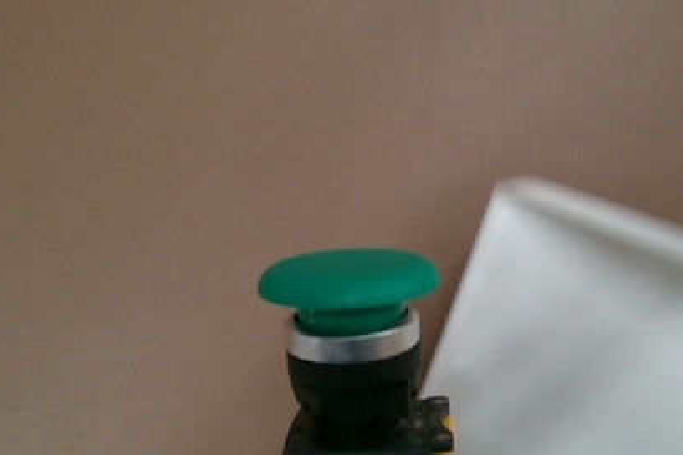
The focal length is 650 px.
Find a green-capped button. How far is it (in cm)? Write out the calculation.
Pixel: (347, 291)
Opposite edges: (260, 292), (431, 292)
Size in the image = 431 - 260 = 171 px
Physical size ≈ 3.8 cm
Depth = focal length · physical size / size in the image = 650 · 3.8 / 171 = 14.4 cm
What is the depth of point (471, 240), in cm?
28.9
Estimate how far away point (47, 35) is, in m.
0.29
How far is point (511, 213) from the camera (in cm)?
27.0
